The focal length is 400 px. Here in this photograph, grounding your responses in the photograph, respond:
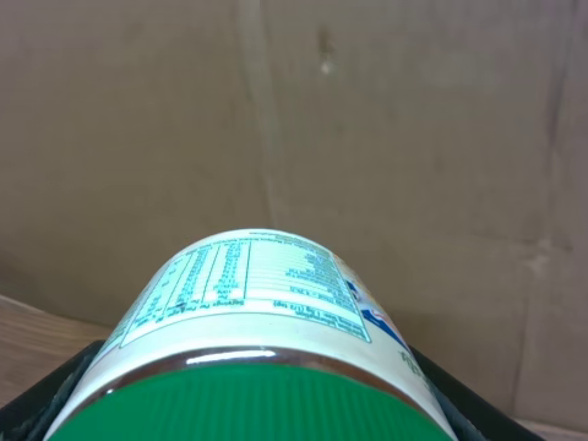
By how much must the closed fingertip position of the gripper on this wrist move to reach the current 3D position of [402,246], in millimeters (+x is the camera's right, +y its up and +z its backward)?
(70, 19, -138)

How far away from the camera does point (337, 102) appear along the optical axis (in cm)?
20.5

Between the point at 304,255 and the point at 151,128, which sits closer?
the point at 304,255

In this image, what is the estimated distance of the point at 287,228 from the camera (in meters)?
0.255

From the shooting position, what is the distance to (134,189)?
0.943 ft

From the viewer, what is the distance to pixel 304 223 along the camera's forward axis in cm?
24.8

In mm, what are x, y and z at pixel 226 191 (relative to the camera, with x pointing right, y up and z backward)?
(-45, 19, -258)

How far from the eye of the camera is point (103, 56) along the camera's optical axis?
24.0cm

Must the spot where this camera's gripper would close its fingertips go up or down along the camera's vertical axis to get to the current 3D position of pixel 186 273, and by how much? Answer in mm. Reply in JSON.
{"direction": "up", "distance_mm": 23}

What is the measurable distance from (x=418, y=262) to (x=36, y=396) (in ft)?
0.676

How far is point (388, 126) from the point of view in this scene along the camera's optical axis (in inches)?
7.98

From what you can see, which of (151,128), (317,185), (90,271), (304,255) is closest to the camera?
(304,255)

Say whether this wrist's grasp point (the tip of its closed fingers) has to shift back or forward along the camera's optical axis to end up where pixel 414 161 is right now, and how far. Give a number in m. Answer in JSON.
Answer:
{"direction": "forward", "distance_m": 0.112}

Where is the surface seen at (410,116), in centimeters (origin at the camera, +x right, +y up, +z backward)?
(5.6, 5.0, -19.7)

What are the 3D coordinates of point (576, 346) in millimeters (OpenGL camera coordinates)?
(150, -67, -226)

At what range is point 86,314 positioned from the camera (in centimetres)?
40.9

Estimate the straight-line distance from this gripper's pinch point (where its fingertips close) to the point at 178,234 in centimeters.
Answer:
21.5

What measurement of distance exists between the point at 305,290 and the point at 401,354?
21mm

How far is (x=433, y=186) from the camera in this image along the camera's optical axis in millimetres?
210

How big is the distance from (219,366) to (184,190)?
0.227m

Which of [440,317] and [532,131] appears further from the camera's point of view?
[440,317]

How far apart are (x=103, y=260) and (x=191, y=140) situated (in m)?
0.171

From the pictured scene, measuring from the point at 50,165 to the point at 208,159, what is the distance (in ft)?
0.525

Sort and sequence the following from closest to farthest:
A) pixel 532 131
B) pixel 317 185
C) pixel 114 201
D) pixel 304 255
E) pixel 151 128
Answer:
pixel 304 255, pixel 532 131, pixel 317 185, pixel 151 128, pixel 114 201

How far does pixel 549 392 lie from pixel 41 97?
0.389m

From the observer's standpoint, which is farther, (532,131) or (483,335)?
(483,335)

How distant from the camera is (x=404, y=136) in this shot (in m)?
0.203
